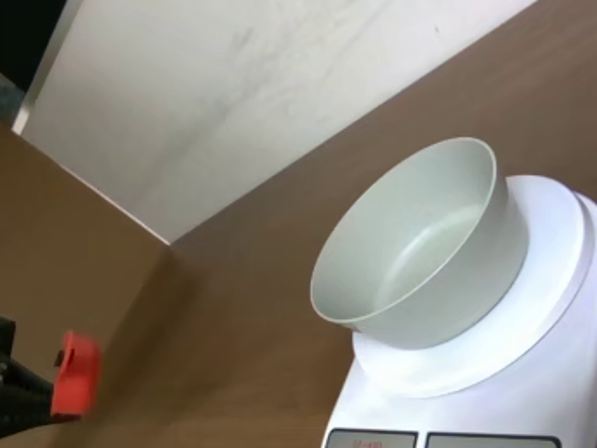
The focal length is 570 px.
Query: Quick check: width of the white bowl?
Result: 9.7 centimeters.
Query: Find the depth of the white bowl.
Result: 34.2 centimeters.
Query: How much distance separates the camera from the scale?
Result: 26.6 centimeters.
